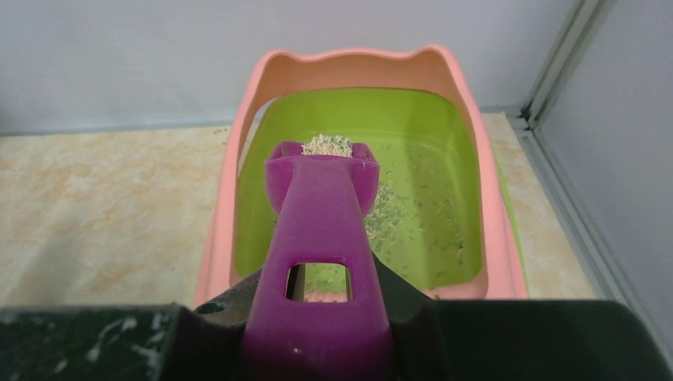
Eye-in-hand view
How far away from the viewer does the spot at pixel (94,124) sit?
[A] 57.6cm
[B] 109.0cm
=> A
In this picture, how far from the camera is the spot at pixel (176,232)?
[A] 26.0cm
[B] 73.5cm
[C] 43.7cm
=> C
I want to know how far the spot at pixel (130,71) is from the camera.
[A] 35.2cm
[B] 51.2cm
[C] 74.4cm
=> B
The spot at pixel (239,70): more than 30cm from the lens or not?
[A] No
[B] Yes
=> B
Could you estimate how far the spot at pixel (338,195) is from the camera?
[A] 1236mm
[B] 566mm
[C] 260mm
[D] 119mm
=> D
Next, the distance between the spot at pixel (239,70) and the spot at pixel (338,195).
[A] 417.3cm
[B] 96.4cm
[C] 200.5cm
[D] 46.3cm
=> D
